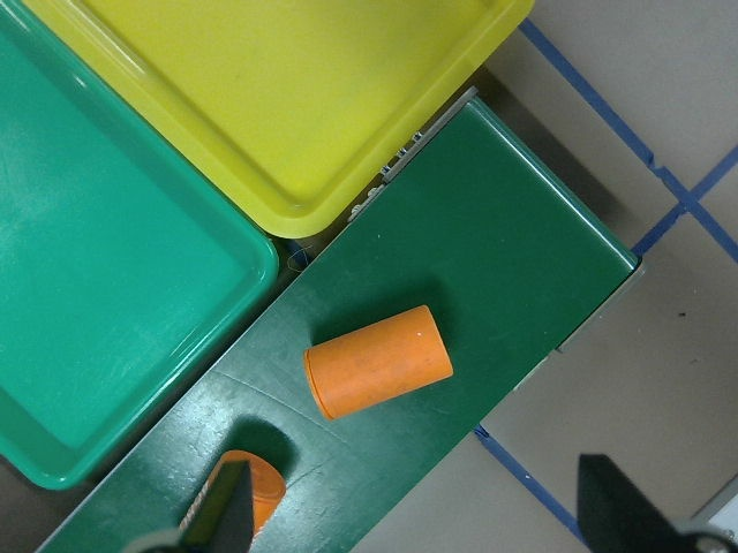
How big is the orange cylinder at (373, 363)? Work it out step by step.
True size ≈ 8.2 cm
Edges: (310, 387), (441, 338)
Apparent size = √((441 - 310)² + (387 - 338)²) = 140 px
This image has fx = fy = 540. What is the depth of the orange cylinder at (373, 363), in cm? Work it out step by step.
Distance from the camera = focal length · true size / apparent size = 540 · 8.2 / 140 = 31.6 cm
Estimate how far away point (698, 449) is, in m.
0.424
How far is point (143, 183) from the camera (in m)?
0.396
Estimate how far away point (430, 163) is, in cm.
33.1
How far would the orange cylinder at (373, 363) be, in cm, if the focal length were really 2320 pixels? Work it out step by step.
Distance from the camera = focal length · true size / apparent size = 2320 · 8.2 / 140 = 135.9 cm
